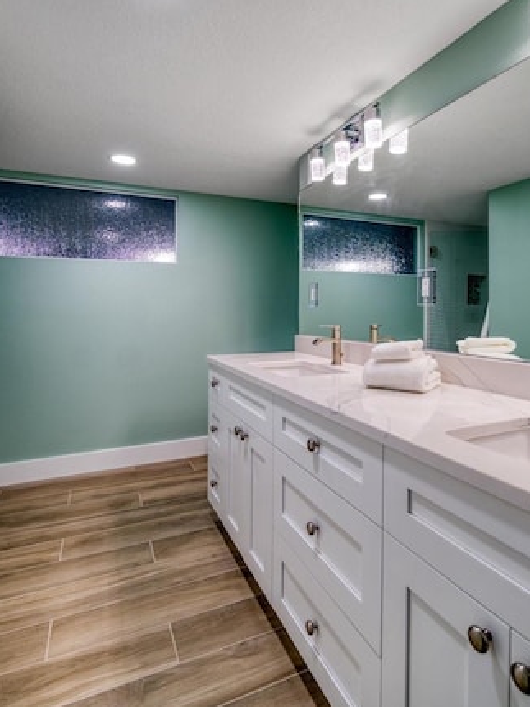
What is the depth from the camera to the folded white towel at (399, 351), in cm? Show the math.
Edges: (370, 353), (423, 349)
Physical size parallel to the image plane: about 18.7 cm
Apparent size = sqrt((423 - 370)^2 + (353 - 349)^2) = 53 px
Focal length: about 400 px
Depth = focal length * physical size / apparent size = 400 * 18.7 / 53 = 141.1 cm
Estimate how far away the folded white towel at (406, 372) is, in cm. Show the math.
Edges: (361, 379), (440, 373)
Physical size parallel to the image plane: about 26.7 cm
Apparent size = sqrt((440 - 361)^2 + (379 - 373)^2) = 79 px
Depth = focal length * physical size / apparent size = 400 * 26.7 / 79 = 135.2 cm
